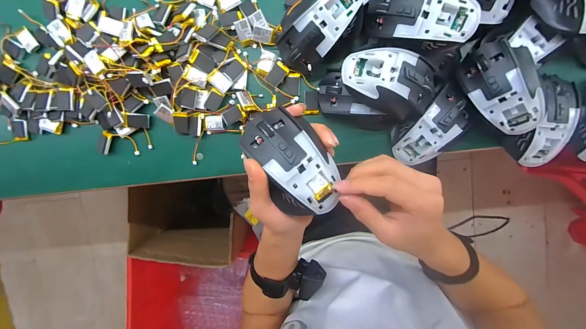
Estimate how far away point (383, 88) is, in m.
0.278
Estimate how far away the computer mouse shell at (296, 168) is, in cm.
23.8
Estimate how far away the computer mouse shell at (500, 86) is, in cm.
30.2
